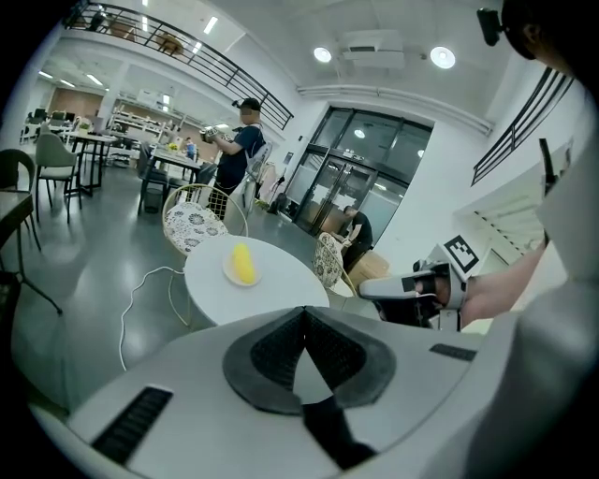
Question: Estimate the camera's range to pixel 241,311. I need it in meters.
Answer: 0.29 m

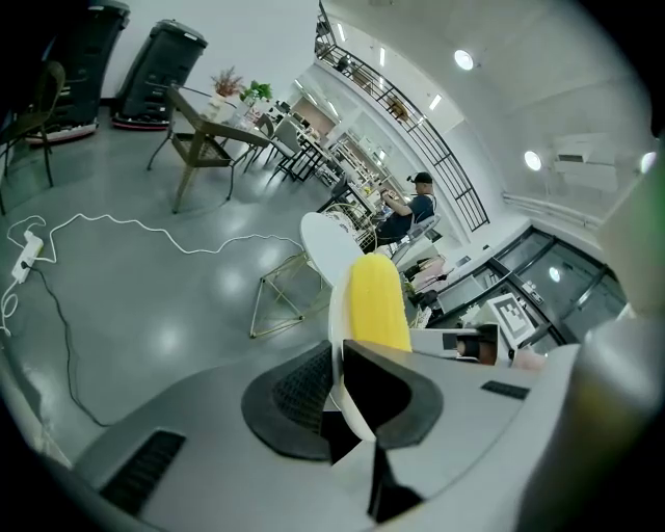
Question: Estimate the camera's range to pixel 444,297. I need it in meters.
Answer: 4.08 m

